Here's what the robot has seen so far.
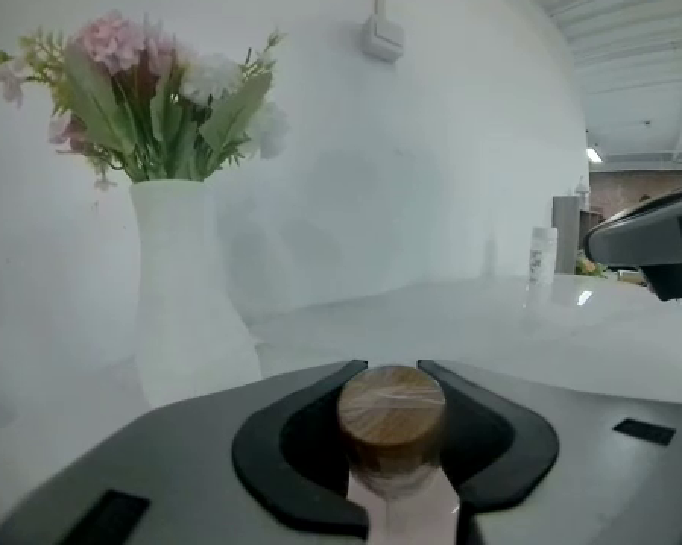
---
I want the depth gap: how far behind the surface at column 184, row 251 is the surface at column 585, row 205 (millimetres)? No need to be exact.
675
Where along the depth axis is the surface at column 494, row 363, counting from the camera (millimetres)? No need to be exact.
221
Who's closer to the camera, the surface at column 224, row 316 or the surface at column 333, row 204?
surface at column 224, row 316
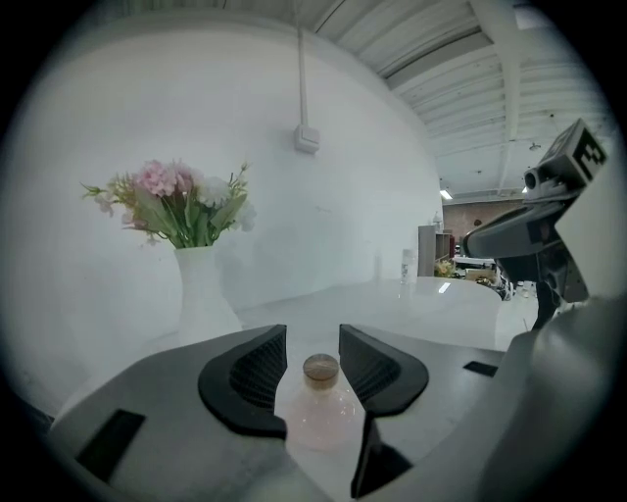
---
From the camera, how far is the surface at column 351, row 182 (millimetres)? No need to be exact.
638
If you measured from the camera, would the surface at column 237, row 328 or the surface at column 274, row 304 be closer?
surface at column 237, row 328
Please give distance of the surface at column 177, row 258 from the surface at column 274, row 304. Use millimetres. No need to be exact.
344
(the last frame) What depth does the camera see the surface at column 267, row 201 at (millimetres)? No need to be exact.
446
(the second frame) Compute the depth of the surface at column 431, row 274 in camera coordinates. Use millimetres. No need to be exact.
1014
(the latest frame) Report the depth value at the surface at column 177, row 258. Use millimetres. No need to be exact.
153
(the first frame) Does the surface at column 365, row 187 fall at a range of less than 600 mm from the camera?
Yes.
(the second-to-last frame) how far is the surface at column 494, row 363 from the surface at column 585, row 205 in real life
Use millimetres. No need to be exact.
1467
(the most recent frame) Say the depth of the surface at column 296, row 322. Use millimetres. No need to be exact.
353
